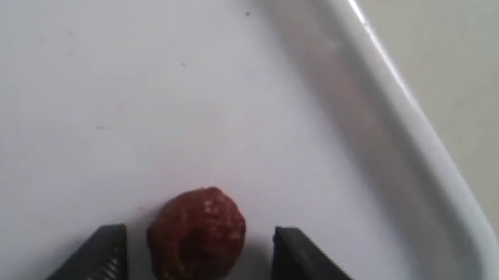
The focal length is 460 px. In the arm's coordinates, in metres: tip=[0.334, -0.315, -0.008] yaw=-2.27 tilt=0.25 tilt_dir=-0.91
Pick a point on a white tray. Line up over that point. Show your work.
White tray: pixel (82, 86)
Spot straight below the gripper: (204, 259)
Gap right in the picture: about -0.032 m
Gap up in the picture: about 0.044 m
Picture right, in the arm's axes = (cos(yaw), sin(yaw)) = (cos(-2.27), sin(-2.27)) = (-0.644, -0.765)
Picture up, in the arm's axes = (-sin(yaw), cos(yaw)) = (0.765, -0.644)
Move = gap right * picture right + gap up * picture up = -0.032 * (-0.644, -0.765) + 0.044 * (0.765, -0.644) = (0.054, -0.004) m
New position = tip + move = (0.334, -0.315) + (0.054, -0.004) = (0.388, -0.319) m
Distance to move = sqrt(0.054^2 + (-0.004)^2) = 0.054 m
Lined up to begin with (within 0.02 m)? 0.054 >= 0.02, so no
